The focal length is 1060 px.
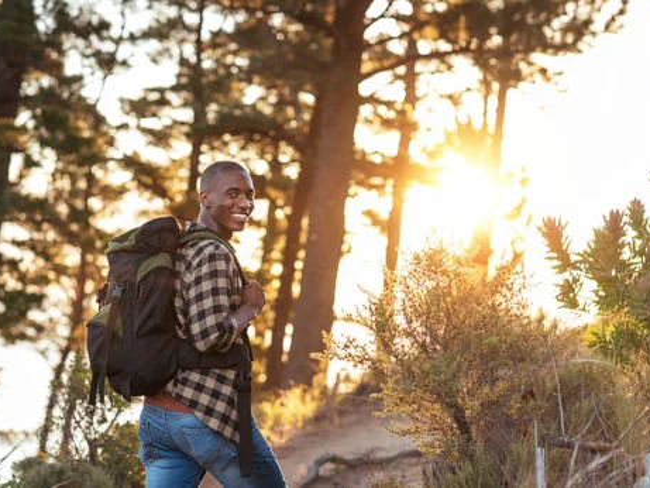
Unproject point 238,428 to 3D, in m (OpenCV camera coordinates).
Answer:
(-0.34, 0.74, 4.23)

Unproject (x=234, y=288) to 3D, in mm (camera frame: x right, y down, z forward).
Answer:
(-367, 181, 4289)

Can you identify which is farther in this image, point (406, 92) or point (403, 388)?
point (406, 92)

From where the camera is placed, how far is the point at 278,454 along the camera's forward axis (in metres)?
11.7

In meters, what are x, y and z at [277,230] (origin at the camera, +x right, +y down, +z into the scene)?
(-1.21, -0.34, 26.59)

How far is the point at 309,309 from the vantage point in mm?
18094

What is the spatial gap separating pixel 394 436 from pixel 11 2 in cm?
1273

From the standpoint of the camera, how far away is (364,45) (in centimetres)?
1820

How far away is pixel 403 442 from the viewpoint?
9985 millimetres

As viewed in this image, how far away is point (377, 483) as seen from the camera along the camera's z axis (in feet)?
21.2

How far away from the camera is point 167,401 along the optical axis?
14.0 ft

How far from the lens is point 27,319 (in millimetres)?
21183

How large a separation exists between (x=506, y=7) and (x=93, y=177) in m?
11.4

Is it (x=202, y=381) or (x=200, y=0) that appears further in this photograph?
(x=200, y=0)

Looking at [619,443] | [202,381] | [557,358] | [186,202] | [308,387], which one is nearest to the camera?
[202,381]

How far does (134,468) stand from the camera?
351 inches

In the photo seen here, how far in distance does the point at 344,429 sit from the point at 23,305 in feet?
28.5

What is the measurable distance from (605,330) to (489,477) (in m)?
1.80

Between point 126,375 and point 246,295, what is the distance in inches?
22.8

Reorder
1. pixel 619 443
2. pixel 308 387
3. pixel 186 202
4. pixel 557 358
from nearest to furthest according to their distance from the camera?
pixel 619 443 < pixel 557 358 < pixel 308 387 < pixel 186 202

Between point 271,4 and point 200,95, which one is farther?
point 200,95

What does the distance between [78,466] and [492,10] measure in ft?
33.4

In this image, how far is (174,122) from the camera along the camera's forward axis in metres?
22.1
